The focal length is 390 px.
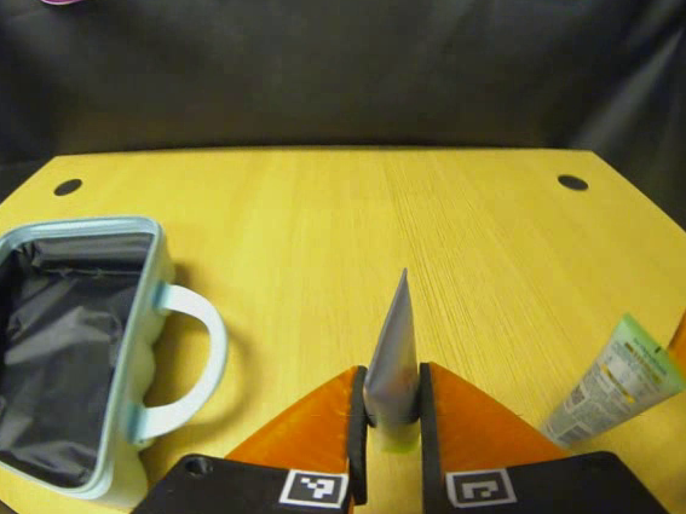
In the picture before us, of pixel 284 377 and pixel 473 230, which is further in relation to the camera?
pixel 473 230

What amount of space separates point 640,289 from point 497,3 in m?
0.524

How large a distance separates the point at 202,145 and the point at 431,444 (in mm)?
664

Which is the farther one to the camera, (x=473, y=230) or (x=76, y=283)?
(x=473, y=230)

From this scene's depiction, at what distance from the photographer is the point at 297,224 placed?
18.48 inches

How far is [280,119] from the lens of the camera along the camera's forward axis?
1.964 feet

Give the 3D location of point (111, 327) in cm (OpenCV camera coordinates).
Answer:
(-21.6, 8.1, 31.2)

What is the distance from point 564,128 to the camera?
0.629m

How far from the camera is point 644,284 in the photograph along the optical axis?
359 mm

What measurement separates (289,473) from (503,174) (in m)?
0.597

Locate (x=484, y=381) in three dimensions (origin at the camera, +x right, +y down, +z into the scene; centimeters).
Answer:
(11.3, 12.2, 29.4)

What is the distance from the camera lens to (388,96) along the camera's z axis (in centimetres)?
57.4

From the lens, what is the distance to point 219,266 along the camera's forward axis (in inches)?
16.20

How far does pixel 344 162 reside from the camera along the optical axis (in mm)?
594

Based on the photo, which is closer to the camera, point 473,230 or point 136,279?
point 136,279

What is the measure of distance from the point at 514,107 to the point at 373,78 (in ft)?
0.869

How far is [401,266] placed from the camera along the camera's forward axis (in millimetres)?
410

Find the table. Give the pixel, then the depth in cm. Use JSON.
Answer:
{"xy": [373, 224], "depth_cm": 47.0}
